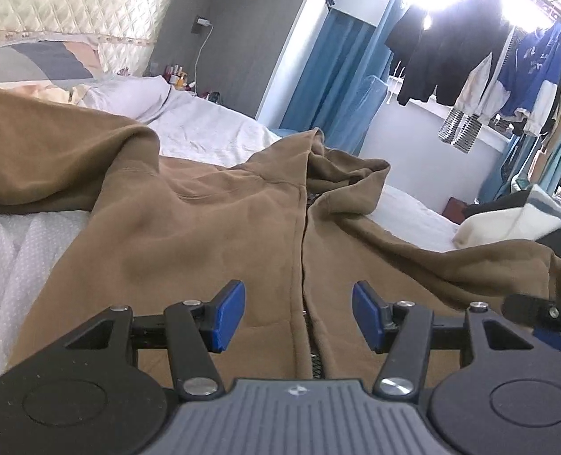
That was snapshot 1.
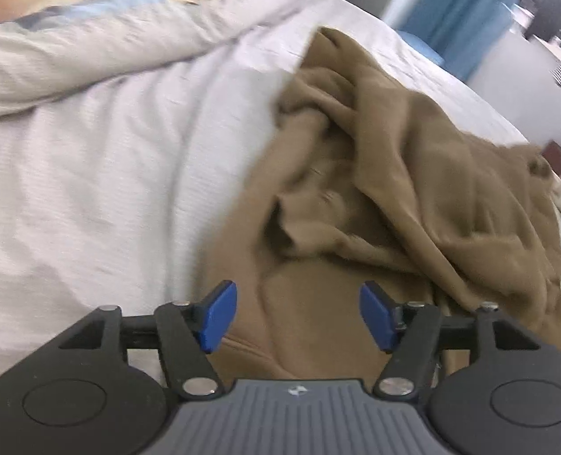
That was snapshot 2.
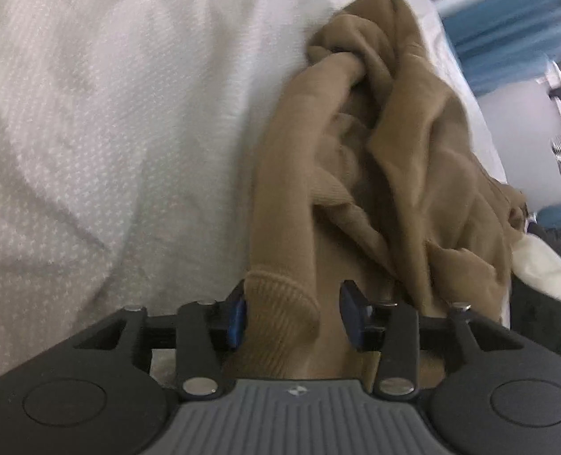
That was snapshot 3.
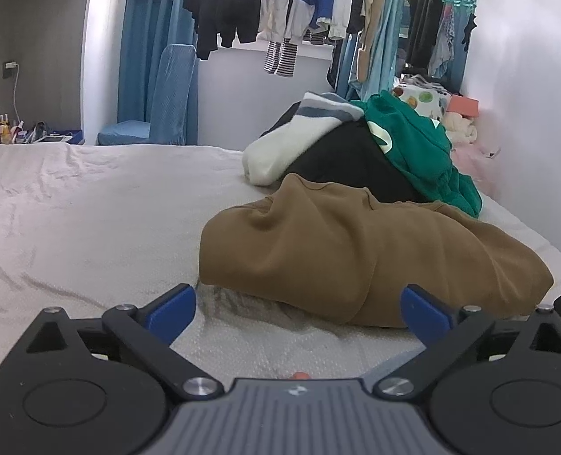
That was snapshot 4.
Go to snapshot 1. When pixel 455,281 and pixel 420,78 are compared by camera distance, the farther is pixel 420,78.
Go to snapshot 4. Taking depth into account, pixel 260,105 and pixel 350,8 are 53.2 inches apart.
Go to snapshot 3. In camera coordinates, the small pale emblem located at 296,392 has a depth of 2.5 inches.
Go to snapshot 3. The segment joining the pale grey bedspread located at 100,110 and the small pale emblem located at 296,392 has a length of 8.0 inches.
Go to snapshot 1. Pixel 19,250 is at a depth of 10.4 inches.
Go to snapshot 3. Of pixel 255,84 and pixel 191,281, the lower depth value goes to pixel 191,281.
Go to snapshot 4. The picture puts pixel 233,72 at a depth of 94.6 inches.
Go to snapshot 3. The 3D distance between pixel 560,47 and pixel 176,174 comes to 97.1 inches.
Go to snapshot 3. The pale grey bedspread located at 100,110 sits 7.2 inches from the camera.
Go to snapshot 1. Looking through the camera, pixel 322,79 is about 88.3 inches away.
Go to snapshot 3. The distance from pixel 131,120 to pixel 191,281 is 4.6 inches.
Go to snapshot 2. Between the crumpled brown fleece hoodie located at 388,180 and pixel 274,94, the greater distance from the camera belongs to pixel 274,94.
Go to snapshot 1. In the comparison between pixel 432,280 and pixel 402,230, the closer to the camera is pixel 432,280.
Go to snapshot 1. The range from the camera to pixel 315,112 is 92.3 inches.
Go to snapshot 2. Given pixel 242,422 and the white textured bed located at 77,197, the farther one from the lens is the white textured bed located at 77,197.
